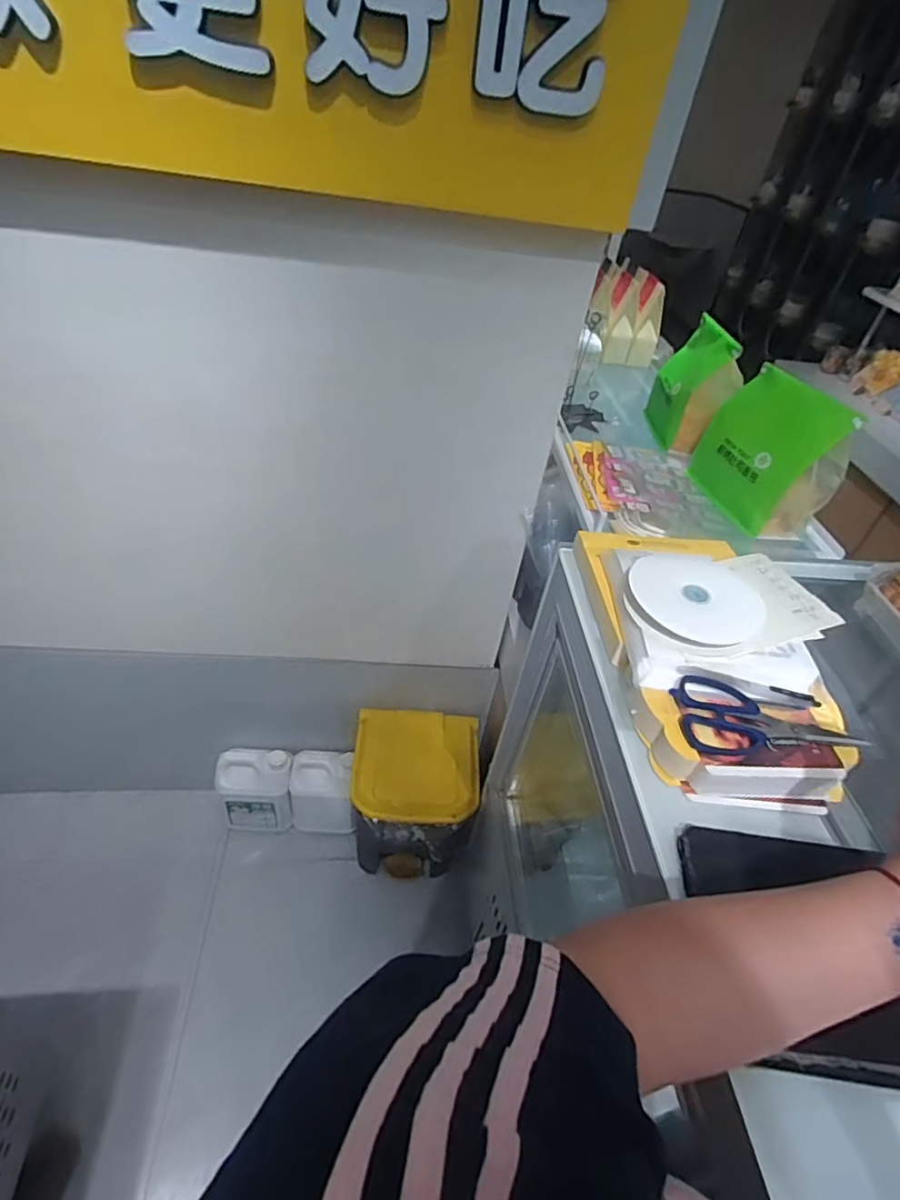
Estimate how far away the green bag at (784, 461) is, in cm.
90.4
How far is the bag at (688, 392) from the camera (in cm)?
109.7
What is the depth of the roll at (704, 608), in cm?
62.7
